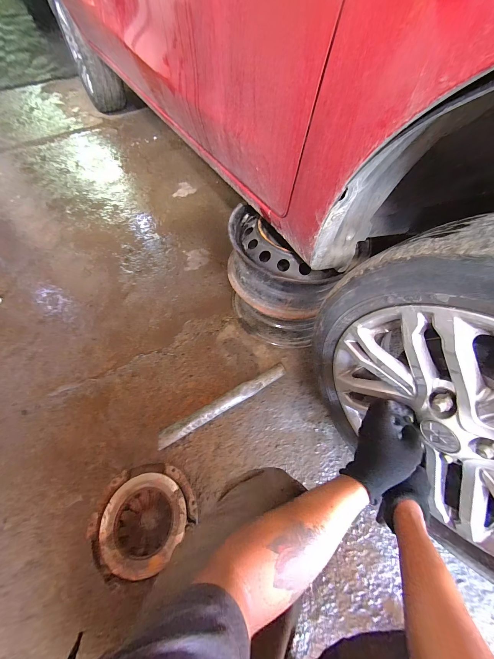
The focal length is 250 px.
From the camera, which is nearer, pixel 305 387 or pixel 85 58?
pixel 305 387

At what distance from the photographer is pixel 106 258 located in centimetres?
107.5

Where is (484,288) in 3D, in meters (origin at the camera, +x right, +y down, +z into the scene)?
(0.237, -0.041, 0.254)

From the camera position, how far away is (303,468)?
700 mm

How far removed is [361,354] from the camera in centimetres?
45.5

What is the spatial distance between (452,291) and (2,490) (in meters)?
1.069

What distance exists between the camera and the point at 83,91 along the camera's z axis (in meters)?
1.794

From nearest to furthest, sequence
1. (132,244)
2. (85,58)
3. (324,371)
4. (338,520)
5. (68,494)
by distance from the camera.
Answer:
(338,520) → (324,371) → (68,494) → (132,244) → (85,58)

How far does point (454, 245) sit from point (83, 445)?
92.5 cm

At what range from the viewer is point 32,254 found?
1.093 meters

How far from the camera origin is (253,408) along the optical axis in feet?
2.574

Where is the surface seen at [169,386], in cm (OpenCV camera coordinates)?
(-24.2, 18.0, 80.0)

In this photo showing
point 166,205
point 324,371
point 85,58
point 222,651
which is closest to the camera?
point 222,651

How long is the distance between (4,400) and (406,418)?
1099mm

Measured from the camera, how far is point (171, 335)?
2.963ft

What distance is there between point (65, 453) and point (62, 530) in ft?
0.595

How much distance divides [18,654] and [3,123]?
2.539m

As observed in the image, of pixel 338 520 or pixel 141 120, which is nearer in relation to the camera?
pixel 338 520

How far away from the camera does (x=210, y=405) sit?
0.741m

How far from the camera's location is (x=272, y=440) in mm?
726

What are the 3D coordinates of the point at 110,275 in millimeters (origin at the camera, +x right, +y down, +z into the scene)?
(-552, -218, 1027)

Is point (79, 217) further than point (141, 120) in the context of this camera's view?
No

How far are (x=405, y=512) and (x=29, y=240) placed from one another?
1.563 metres
